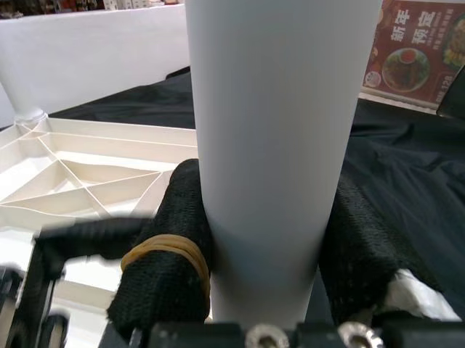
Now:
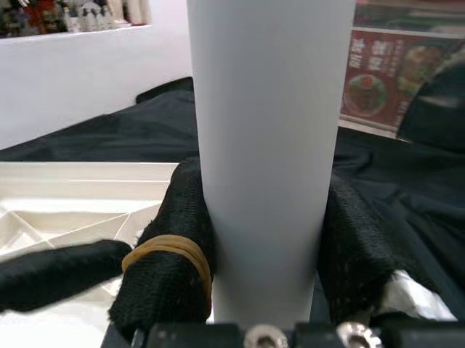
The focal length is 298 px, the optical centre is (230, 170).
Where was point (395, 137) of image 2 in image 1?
[436, 113]
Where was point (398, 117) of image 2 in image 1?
[440, 92]
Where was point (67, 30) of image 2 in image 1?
[103, 7]
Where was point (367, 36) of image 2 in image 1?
[412, 7]
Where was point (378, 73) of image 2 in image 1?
[422, 46]
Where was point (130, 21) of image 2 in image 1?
[163, 0]
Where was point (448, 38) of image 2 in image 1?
out of view
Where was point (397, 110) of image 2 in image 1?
[439, 86]
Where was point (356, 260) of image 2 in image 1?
on the gripper
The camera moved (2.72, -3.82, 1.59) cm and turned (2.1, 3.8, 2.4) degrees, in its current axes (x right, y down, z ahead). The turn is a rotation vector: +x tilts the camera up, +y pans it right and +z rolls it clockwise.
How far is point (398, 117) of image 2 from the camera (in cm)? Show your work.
Same point in image 1: (440, 92)
Lens distortion: small
Corrected for the turn = (440, 92) rotated by (-2.1, -3.8, -2.4) degrees = (407, 99)
Disparity in y = 99 − 117 = -18 px
Pixels from centre = 99 − 170 = -71 px
Depth = (focal length × move down − pixels from centre × move ahead) ÷ disparity = (298 × (-3.82) − (-71) × 1.59) ÷ (-18) = (-1138.36 − (-112.89)) ÷ (-18) = -1025.47 ÷ (-18) = 57.0 cm
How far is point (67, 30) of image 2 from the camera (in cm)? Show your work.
Same point in image 1: (103, 7)
Lens distortion: small
Corrected for the turn = (103, 7) rotated by (-2.1, -3.8, -2.4) degrees = (75, 22)
Disparity in x = 75 − 67 = 8 px, too small to triangulate
Depth ≈ 110.0 cm
